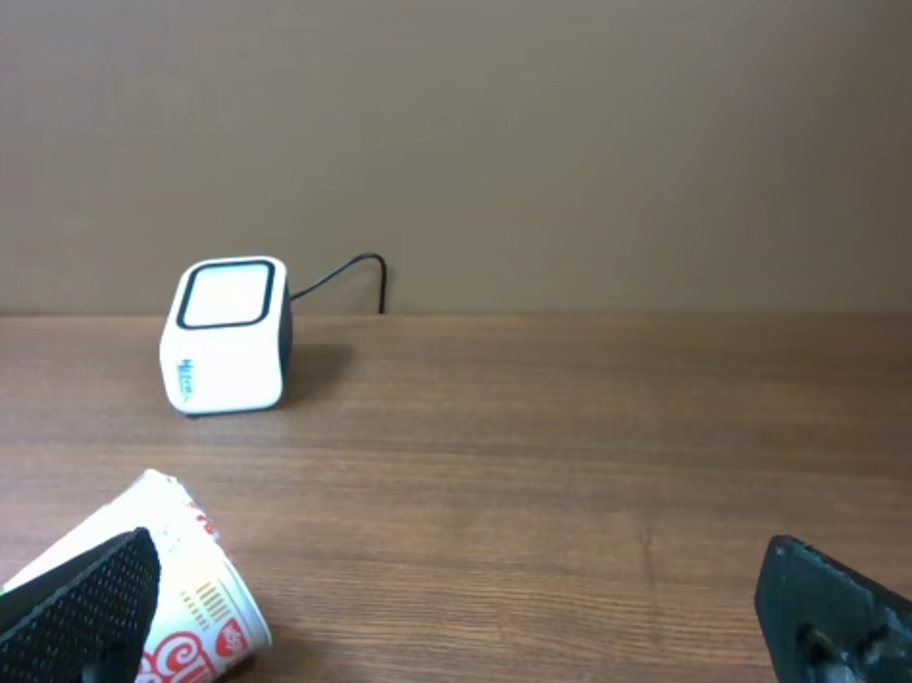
Prompt: Distance, please: fingertips to the cup at (208,628). A rough figure will do. Say it as you would aloud.
Response: Nineteen centimetres.

